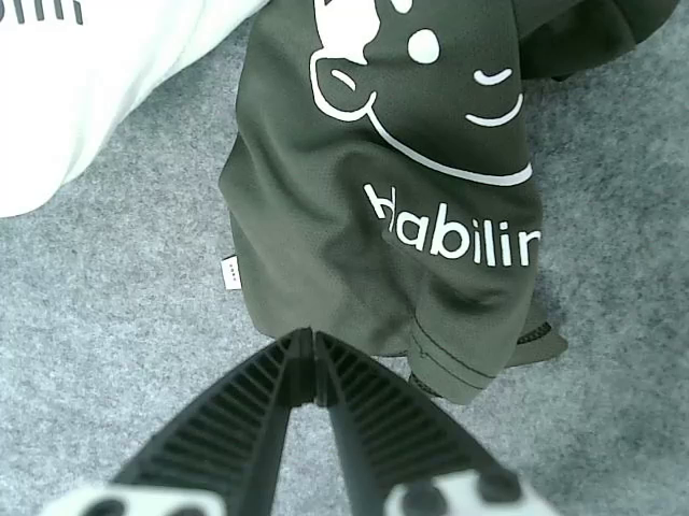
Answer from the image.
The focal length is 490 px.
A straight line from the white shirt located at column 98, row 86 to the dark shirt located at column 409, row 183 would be 0.093m long.
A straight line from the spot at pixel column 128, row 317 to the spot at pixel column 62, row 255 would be 0.034m long.
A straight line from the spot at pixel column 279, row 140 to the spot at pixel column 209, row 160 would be 0.034m long.
